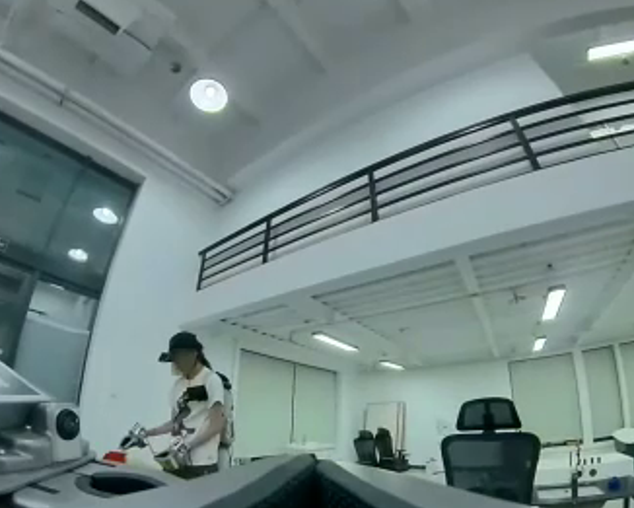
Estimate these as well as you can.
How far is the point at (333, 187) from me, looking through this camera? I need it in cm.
347.1 centimeters.

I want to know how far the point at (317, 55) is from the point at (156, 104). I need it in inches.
106.6 inches.

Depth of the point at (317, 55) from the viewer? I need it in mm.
3894 millimeters.

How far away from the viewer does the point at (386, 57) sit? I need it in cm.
372.5 centimeters.

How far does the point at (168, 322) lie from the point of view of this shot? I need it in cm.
408.5 centimeters.

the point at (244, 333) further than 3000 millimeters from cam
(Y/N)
Y.

